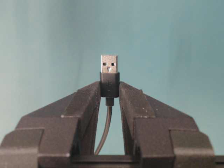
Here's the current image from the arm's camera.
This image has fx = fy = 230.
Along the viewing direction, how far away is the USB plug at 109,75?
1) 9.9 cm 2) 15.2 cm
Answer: 2) 15.2 cm
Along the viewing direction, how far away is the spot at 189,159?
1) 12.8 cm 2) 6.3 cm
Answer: 2) 6.3 cm
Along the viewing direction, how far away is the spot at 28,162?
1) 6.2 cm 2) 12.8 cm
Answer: 1) 6.2 cm
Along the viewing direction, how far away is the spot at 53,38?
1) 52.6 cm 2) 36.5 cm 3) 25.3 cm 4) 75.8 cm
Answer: 3) 25.3 cm
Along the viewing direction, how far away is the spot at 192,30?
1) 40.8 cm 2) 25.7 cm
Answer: 2) 25.7 cm
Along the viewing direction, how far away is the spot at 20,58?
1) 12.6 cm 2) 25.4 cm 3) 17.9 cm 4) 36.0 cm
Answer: 2) 25.4 cm
